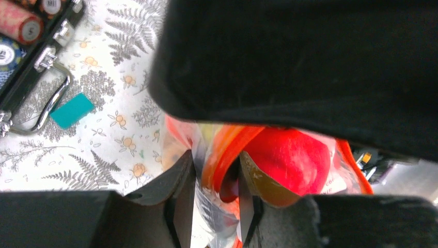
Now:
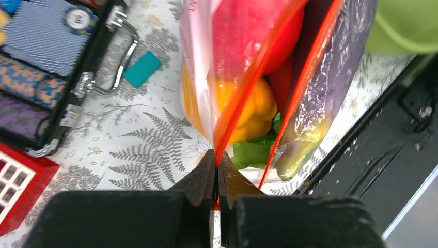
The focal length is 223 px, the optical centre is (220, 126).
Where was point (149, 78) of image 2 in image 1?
[79, 120]
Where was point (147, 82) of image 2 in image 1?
[77, 124]
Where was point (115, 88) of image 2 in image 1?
[39, 127]
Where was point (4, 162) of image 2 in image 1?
out of view
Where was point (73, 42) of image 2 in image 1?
out of view
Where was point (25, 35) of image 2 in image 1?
out of view
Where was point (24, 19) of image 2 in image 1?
out of view
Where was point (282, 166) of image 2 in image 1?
moved
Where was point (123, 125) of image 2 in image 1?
[44, 167]
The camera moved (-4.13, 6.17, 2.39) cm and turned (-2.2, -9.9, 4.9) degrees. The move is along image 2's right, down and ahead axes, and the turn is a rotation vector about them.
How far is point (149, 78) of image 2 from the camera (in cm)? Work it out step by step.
Match in image 1: (79, 120)
Lens distortion: small
With the camera's turn undone = (79, 120) rotated by (2.2, 9.9, -4.9) degrees = (128, 122)
Parallax in y = 122 - 78 = 44 px
Pixels from centre = 122 - 126 = -4 px
Depth = (focal length · move down - pixels from centre · move ahead) / parallax = (223 · 6.17 - (-4) · 2.39) / 44 = (1375.91 - (-9.56)) / 44 = 1385.47 / 44 = 31.5 cm
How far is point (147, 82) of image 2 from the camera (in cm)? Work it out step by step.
Match in image 1: (77, 124)
Lens distortion: small
With the camera's turn undone = (77, 124) rotated by (2.2, 9.9, -4.9) degrees = (126, 126)
Parallax in y = 126 - 82 = 44 px
Pixels from centre = 126 - 126 = 0 px
Depth = (focal length · move down - pixels from centre · move ahead) / parallax = (223 · 6.17 - 0 · 2.39) / 44 = (1375.91 - 0) / 44 = 1375.91 / 44 = 31.3 cm
